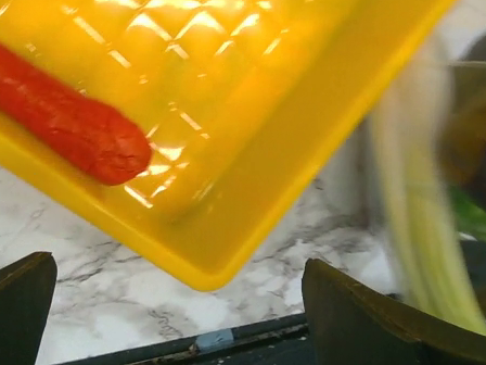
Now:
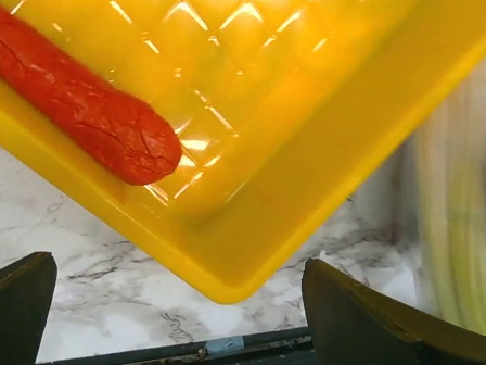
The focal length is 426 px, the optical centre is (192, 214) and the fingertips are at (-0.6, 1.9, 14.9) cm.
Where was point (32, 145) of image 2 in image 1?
[13, 151]
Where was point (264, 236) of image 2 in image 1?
[237, 225]
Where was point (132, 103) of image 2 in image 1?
[101, 108]
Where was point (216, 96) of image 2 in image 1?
[180, 98]
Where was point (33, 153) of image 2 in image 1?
[11, 157]
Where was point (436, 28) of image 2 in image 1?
[378, 22]
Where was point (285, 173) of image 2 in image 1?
[253, 165]
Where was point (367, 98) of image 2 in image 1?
[321, 90]
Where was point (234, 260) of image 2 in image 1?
[210, 249]
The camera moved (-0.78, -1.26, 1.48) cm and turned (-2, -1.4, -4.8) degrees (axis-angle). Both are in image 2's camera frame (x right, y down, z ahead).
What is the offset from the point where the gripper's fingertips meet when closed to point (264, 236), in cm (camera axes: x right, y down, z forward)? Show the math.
Same point in image 1: (237, 225)
Lens distortion: small
With the camera's turn undone = (237, 225) rotated by (2, 1.4, 4.8) degrees = (247, 214)
Disparity in y = 214 - 236 = -22 px
Pixels from centre = 214 - 214 = 0 px
Depth = (focal length * move down - pixels from centre * move ahead) / disparity = (426 * (-1.26) - 0 * 1.48) / (-22) = (-536.76 - 0) / (-22) = -536.76 / (-22) = 24.4 cm
Right of the camera = (x - centre x) * depth / focal length = (264 - 192) * 24.4 / 426 = 4.1 cm
Down from the camera = (y - centre y) * depth / focal length = (236 - 214) * 24.4 / 426 = 1.3 cm
Offset = (right, down, depth) - fingertips = (4.1, 1.3, 24.4) - (-0.6, 1.9, 14.9) = (4.7, -0.6, 9.5) cm
Would the fingertips close on that exact spot? no
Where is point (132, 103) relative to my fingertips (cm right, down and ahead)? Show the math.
Same point in image 1: (101, 108)
Lens distortion: small, but there's too little parallax to triangulate reliably
Depth by eye ≈ 20.0 cm
Right of the camera = (x - centre x) * depth / focal length = (132 - 192) * 20.0 / 426 = -2.8 cm
Down from the camera = (y - centre y) * depth / focal length = (103 - 214) * 20.0 / 426 = -5.2 cm
Offset = (right, down, depth) - fingertips = (-2.8, -5.2, 20.0) - (-0.6, 1.9, 14.9) = (-2.2, -7.1, 5.1) cm
Would the fingertips close on that exact spot? no
